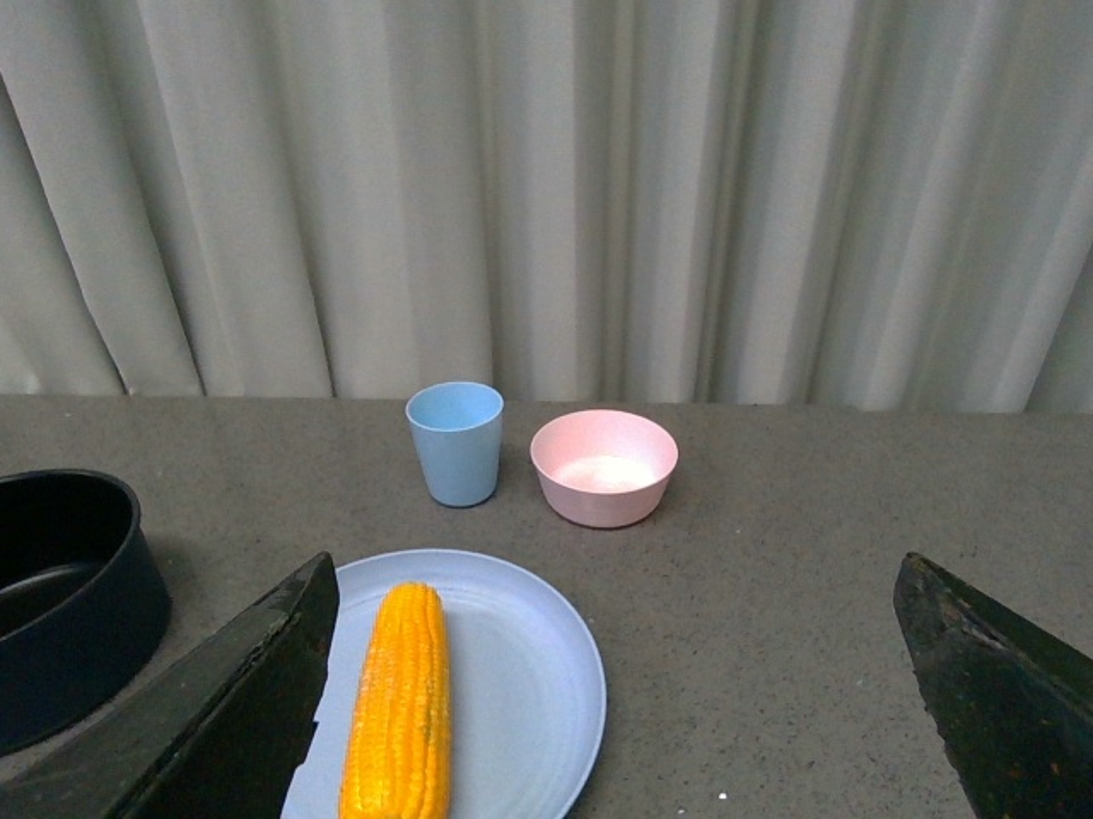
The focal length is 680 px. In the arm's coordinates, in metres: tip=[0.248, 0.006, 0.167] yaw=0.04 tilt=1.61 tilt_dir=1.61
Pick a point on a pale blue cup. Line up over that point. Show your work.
Pale blue cup: pixel (456, 441)
Spot straight below the gripper: below the image
Error right in the image ≈ -0.084 m
Error up in the image ≈ 0.373 m
Image right, in the arm's axes = (cos(yaw), sin(yaw)) = (cos(0.04), sin(0.04)) = (0.999, 0.040)
Image up, in the arm's axes = (-sin(yaw), cos(yaw)) = (-0.040, 0.999)
Move = error right × image right + error up × image up = -0.084 × (0.999, 0.040) + 0.373 × (-0.040, 0.999) = (-0.099, 0.369) m
New position = tip + move = (0.248, 0.006) + (-0.099, 0.369) = (0.149, 0.375) m
Length of the move = √((-0.099)² + 0.369²) = 0.382 m
Lined up to begin with (within 0.02 m)? 0.382 ≥ 0.02, so no
